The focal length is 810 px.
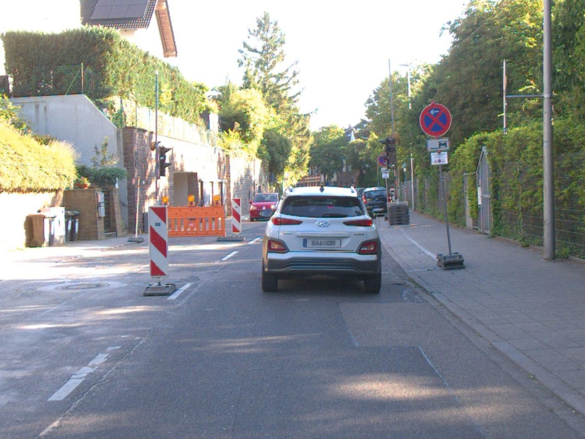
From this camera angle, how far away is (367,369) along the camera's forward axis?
6962 millimetres

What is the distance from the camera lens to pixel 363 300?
1131 centimetres

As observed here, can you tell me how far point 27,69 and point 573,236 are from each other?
24030 mm

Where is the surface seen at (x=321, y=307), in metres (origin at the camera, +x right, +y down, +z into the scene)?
(0.38, 1.10, 10.57)

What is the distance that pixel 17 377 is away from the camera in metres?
6.76

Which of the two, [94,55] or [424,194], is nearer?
[94,55]

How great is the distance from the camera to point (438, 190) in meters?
36.2

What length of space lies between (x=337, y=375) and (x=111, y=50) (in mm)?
27040

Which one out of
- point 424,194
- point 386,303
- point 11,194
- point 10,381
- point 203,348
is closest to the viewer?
point 10,381

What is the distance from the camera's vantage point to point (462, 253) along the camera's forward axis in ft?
56.1

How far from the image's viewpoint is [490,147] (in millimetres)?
21784

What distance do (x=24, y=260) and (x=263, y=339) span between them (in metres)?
11.5

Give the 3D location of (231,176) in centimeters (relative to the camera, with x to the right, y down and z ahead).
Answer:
(-388, -257, 5068)

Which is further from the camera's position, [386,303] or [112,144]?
[112,144]

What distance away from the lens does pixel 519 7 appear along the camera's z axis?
29.4 meters

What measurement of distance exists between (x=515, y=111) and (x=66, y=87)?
1724 centimetres

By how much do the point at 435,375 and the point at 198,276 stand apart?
27.1 ft

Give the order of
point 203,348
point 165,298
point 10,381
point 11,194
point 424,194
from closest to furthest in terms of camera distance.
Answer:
point 10,381, point 203,348, point 165,298, point 11,194, point 424,194

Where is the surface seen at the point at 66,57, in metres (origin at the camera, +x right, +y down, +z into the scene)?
(-8.91, -6.10, 31.48)

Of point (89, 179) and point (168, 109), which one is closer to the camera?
point (89, 179)

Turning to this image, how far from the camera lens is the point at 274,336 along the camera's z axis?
8466 mm

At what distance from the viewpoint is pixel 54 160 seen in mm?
24105

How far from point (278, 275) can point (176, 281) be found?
8.39 ft
